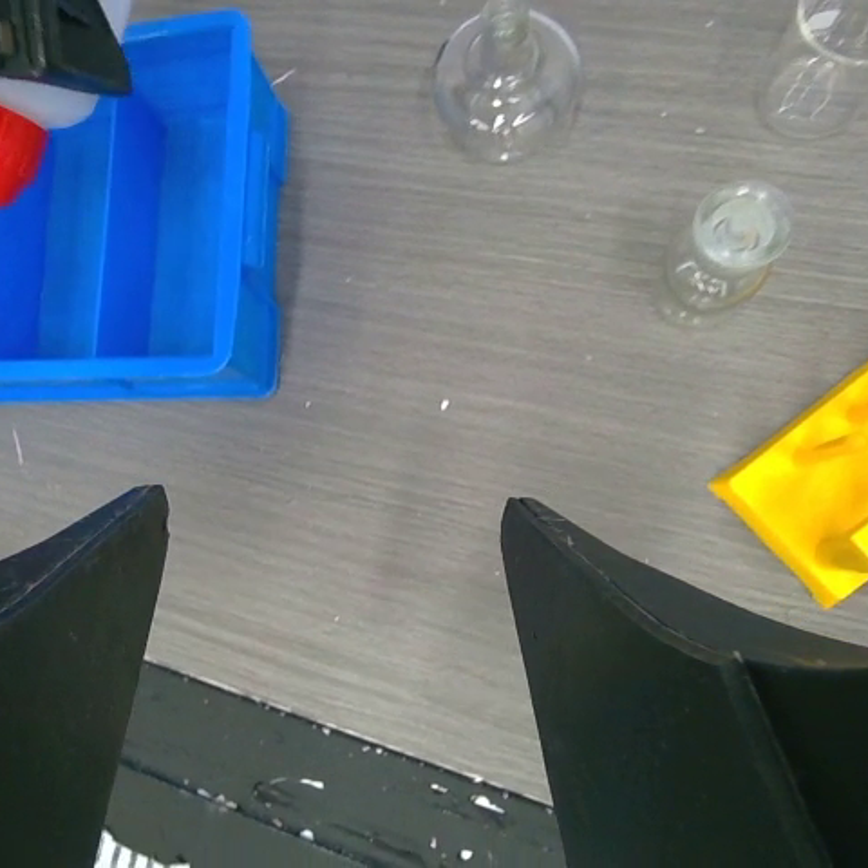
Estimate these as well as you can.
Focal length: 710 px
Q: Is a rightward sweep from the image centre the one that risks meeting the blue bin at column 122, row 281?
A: No.
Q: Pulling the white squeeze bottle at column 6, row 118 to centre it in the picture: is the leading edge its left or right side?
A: Right.
